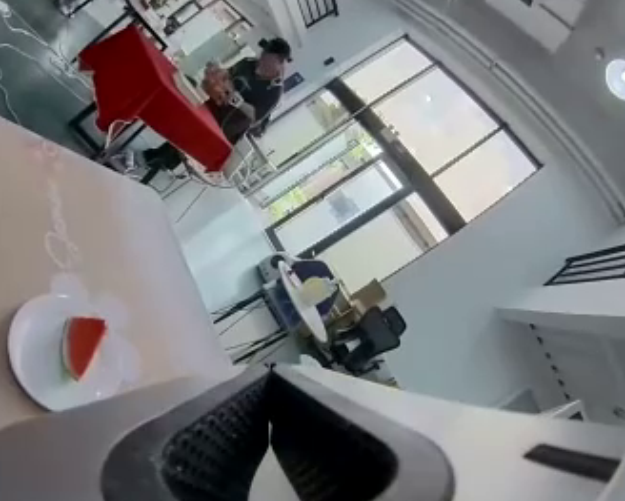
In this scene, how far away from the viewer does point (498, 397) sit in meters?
3.444

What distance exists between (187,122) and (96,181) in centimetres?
98.6

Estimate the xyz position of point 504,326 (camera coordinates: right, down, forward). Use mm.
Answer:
(2557, 1038, 3570)

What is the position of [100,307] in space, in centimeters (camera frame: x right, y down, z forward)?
(-30.3, 9.0, 35.0)

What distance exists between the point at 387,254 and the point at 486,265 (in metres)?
1.387

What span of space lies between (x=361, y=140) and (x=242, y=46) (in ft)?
9.428

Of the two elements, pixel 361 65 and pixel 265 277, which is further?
pixel 361 65

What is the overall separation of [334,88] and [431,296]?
3.798 metres

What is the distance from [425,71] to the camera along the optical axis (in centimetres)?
447.8

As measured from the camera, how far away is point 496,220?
382.4cm

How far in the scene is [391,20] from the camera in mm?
4531

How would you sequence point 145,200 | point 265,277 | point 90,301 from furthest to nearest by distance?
point 265,277
point 145,200
point 90,301

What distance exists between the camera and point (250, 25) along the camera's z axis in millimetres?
5004

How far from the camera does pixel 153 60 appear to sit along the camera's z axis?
1.078m

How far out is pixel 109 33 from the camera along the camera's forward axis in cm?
163.1

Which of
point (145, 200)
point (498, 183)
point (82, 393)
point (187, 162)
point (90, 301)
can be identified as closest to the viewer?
point (82, 393)

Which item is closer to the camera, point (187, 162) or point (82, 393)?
point (82, 393)

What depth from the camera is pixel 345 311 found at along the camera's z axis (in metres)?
3.553

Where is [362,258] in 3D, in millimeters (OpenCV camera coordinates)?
(758, 118, 4361)

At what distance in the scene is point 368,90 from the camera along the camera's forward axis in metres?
4.653

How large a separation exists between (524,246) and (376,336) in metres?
2.551

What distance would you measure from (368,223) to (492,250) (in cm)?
180.2

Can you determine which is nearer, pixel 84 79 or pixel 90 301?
pixel 90 301
